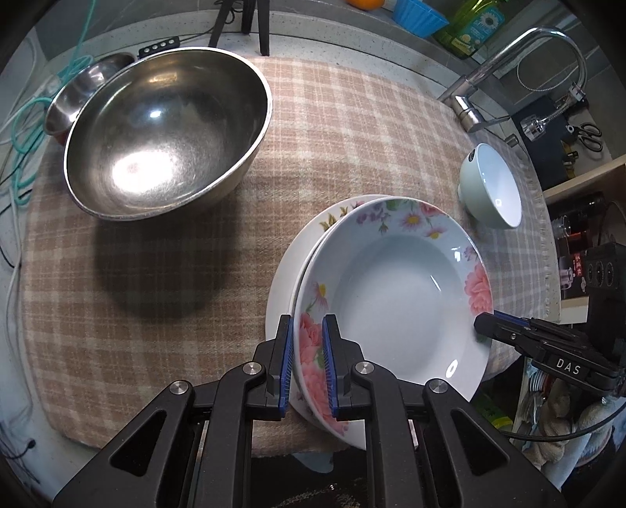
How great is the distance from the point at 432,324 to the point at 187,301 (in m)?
0.19

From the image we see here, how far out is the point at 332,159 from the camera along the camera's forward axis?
20.8 centimetres

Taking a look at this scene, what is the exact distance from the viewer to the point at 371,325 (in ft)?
0.50

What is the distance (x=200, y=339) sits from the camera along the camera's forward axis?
156mm

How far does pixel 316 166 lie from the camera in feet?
0.66

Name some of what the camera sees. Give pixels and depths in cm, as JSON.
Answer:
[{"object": "floral plate", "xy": [398, 289], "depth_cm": 16.3}]

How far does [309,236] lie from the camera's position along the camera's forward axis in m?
0.16

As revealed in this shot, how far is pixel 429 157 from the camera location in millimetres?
253

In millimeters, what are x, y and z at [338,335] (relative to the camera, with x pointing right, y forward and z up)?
(12, 98, -32)

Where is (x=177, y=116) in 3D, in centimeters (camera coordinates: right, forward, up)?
(-10.3, 14.2, 11.2)

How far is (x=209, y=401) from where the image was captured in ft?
0.21

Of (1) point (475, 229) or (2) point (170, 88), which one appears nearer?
(2) point (170, 88)

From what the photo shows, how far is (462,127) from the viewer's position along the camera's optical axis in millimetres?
306

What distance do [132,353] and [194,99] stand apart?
0.20m

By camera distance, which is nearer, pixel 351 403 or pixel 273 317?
pixel 351 403

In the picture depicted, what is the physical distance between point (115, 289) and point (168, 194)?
0.285 feet

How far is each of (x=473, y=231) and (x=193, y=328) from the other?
0.32 meters
